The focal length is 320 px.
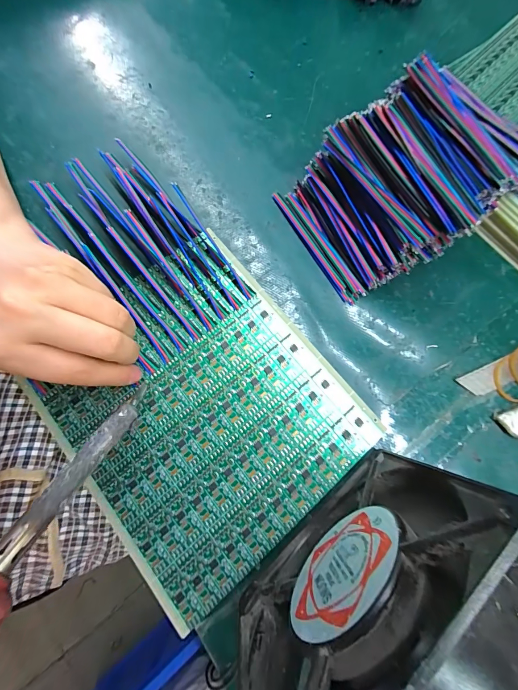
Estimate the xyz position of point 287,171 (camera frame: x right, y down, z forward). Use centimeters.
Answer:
(2.5, -14.8, 25.9)

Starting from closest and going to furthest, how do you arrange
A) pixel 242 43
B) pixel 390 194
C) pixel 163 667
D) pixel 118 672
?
1. pixel 390 194
2. pixel 242 43
3. pixel 163 667
4. pixel 118 672

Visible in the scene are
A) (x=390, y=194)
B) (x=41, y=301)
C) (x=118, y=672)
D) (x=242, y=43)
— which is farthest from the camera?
(x=118, y=672)

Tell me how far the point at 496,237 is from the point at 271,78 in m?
0.243

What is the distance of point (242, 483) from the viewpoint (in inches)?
8.33

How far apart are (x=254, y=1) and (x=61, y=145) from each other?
247 millimetres

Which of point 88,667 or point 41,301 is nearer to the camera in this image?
point 41,301

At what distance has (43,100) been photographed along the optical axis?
10.62 inches

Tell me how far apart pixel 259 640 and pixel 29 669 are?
1030mm

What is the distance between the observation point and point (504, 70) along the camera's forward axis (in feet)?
0.814

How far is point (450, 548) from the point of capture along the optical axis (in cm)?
11.7

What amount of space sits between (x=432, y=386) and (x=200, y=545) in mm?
181

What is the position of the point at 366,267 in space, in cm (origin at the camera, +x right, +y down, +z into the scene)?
(7.9, -5.8, 22.8)

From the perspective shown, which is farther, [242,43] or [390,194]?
[242,43]

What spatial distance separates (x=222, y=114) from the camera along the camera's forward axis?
0.271 m

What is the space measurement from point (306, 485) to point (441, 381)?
0.119 m

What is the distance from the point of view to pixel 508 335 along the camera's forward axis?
0.235 metres

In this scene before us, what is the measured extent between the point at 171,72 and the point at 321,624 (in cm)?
39.8

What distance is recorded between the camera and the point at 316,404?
222 millimetres

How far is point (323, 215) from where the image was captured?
241 mm

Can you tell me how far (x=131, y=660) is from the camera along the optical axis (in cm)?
79.0

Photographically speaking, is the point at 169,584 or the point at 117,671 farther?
the point at 117,671

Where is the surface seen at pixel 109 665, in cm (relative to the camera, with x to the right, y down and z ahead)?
(-33.3, 71.7, 82.5)
